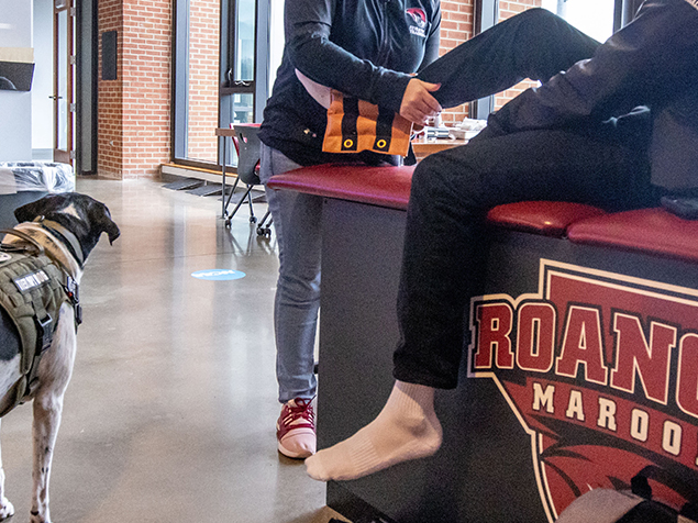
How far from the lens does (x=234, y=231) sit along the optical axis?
6613mm

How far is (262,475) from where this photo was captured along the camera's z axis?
218cm

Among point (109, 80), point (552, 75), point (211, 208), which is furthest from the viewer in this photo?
point (109, 80)

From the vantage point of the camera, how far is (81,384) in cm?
287

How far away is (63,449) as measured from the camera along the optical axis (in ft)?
7.62

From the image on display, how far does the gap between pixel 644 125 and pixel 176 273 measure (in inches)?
147

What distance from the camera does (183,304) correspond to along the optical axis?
160 inches

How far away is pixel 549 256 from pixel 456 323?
7.5 inches

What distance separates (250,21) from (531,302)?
357 inches

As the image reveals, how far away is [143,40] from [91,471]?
359 inches

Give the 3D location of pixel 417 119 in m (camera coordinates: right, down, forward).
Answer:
(0.14, -0.30, 1.72)

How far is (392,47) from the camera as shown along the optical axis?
210 centimetres

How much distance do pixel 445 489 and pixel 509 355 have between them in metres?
0.34

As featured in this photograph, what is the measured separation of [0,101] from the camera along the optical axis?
17.3ft

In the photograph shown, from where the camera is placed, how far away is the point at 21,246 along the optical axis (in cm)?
174

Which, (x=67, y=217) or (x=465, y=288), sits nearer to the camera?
(x=465, y=288)

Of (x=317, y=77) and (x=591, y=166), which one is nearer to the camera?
(x=591, y=166)

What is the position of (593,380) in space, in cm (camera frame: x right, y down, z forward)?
(37, 18, 126)

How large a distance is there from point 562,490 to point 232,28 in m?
9.49

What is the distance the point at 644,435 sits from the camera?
1194 mm

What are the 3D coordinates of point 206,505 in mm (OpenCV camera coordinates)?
(-343, 586, 2003)

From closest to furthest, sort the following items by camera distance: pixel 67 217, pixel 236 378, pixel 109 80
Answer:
pixel 67 217
pixel 236 378
pixel 109 80

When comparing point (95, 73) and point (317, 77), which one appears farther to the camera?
point (95, 73)
